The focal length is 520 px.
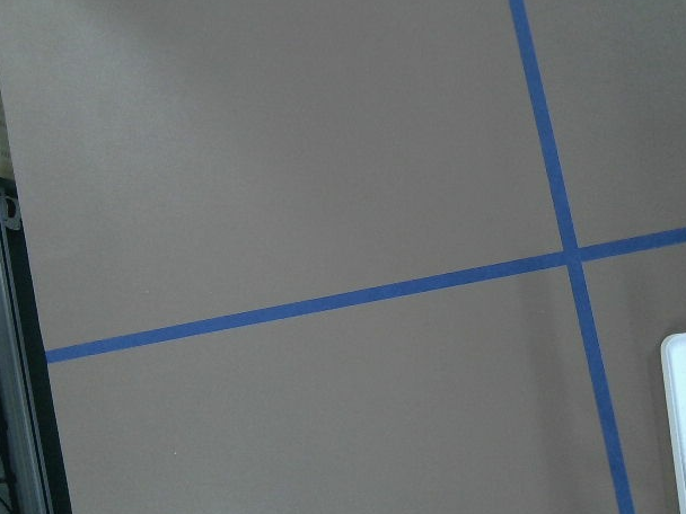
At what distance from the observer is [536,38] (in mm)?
371

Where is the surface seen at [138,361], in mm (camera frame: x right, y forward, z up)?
(-153, 392, -78)

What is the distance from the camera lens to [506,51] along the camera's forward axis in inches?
14.70

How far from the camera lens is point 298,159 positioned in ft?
1.264

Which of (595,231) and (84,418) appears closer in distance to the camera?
(595,231)

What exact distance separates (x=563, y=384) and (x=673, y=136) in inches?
7.32

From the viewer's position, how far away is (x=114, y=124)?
15.75 inches

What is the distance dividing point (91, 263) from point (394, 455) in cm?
26.6

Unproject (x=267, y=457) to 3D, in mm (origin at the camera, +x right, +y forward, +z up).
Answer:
(-54, 380, -145)

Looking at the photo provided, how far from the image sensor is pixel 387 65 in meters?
0.381

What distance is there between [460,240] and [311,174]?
0.385ft

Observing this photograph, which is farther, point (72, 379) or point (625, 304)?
point (72, 379)

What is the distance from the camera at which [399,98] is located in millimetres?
380

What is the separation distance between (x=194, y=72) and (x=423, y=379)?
283 mm

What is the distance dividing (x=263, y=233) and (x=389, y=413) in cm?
15.8

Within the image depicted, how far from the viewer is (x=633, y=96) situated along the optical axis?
0.363 metres

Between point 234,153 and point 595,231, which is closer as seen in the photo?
point 595,231

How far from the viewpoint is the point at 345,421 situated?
37.6 centimetres

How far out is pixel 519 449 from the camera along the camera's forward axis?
363 millimetres

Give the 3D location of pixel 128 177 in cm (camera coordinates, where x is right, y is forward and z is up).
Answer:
(-16.3, 39.7, 6.0)

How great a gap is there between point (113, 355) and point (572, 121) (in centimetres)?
37.4
